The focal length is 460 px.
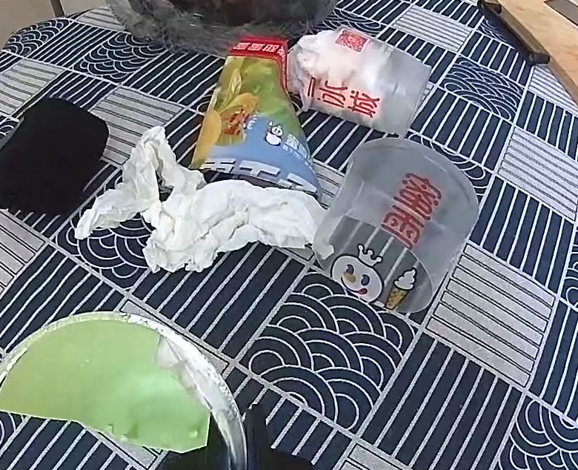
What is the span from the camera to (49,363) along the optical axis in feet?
0.335

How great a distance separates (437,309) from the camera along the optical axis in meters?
0.255

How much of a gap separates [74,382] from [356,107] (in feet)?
0.844

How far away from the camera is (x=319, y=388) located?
226 mm

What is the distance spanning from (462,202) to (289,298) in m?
0.108

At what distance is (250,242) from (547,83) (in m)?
0.370

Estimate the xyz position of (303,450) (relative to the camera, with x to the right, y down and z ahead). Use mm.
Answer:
(9, 105, 208)

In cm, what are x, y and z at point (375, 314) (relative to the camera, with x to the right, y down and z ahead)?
(4.9, 4.4, 25.2)

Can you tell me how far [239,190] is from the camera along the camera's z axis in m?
0.250

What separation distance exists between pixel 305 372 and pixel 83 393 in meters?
0.144

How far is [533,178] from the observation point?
0.323m

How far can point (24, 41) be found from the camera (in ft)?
1.382

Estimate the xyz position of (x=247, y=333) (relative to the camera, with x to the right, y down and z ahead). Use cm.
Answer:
(-2.2, 5.3, 24.2)

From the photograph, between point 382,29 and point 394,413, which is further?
point 382,29

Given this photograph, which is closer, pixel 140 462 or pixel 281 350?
pixel 140 462

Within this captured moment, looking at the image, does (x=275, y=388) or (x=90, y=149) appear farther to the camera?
(x=90, y=149)

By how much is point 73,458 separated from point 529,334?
0.271 m

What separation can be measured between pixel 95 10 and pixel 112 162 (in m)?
0.271

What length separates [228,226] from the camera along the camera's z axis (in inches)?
9.92

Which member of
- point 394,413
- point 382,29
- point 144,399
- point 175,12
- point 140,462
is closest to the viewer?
point 144,399

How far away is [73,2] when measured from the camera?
1.257 metres

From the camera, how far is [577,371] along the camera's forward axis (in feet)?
0.775

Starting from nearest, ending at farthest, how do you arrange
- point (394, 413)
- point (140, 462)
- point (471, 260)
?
point (140, 462), point (394, 413), point (471, 260)
